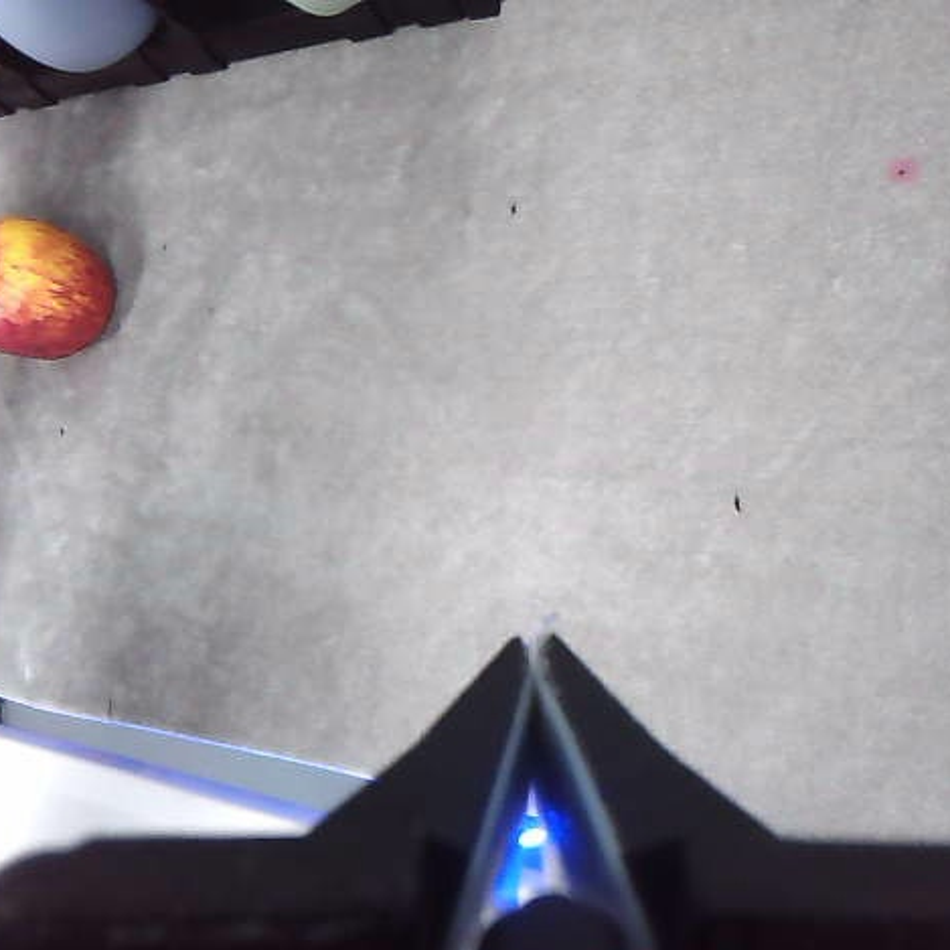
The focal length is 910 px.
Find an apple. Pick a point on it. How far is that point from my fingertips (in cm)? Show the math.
Where the fingertips would meet: at (538, 659), depth ≈ 13.4 cm
Apple: at (31, 286), depth ≈ 46.3 cm
Forward = object depth - fingertip depth = 46.3 - 13.4 = 32.9 cm
Right of the fingertips ≈ -25.6 cm
Down from the fingertips ≈ -12.5 cm
Total distance = √(forward² + right² + down²) = √(32.9² + (-25.6)² + (-12.5)²) = 43.5 cm
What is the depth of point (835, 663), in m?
0.328
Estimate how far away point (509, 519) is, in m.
0.392
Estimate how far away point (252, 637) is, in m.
0.448
